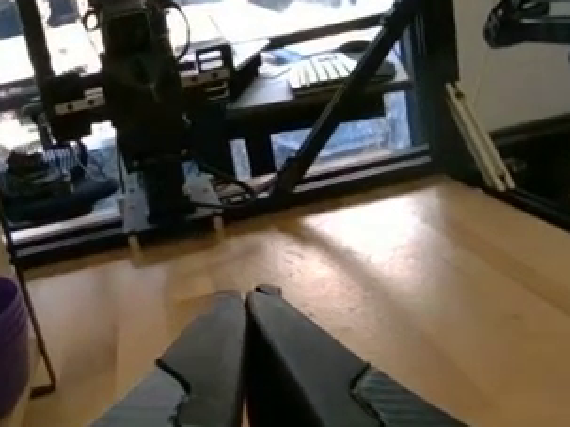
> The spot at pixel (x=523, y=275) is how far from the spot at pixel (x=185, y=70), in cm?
Looks like 36.8 cm.
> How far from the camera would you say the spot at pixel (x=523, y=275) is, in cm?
It's roughly 55.5 cm from the lens.
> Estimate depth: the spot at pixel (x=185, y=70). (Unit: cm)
It's 61.9 cm away.
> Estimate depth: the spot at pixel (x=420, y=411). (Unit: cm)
Its depth is about 6.6 cm.
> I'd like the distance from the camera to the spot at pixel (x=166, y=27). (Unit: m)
The depth is 0.587 m.
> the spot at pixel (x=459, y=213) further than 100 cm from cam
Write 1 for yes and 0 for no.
0
